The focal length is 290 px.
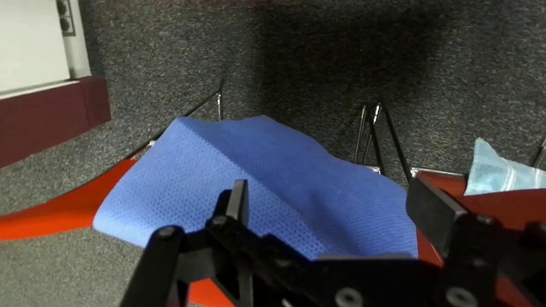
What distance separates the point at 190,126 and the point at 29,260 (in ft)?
6.237

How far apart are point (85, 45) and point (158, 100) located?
0.307 metres

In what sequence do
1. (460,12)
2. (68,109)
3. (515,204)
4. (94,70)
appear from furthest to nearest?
1. (94,70)
2. (68,109)
3. (460,12)
4. (515,204)

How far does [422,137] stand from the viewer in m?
0.898

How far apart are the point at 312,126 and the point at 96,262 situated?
1.301 metres

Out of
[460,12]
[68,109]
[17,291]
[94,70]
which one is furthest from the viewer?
[17,291]

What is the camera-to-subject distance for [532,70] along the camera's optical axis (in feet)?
2.535

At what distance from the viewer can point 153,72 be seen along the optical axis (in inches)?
39.53

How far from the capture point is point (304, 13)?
0.834 meters

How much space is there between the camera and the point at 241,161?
259mm

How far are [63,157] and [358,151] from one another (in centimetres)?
120.0

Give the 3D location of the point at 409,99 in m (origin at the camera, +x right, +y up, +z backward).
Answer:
(0.417, 0.160, -0.864)

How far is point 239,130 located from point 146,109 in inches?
33.74

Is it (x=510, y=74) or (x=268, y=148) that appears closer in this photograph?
(x=268, y=148)

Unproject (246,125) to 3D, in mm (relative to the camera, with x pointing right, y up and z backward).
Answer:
(-27, 33, -349)

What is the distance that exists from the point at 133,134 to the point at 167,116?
0.175m

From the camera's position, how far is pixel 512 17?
29.05 inches

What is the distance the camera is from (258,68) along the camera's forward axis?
922mm

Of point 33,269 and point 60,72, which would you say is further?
point 33,269

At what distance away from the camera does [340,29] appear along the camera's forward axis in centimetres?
83.0

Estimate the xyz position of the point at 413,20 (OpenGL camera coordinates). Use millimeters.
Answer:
(389, 356, -784)

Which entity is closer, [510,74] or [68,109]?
[510,74]

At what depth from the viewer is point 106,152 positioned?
1.182 meters
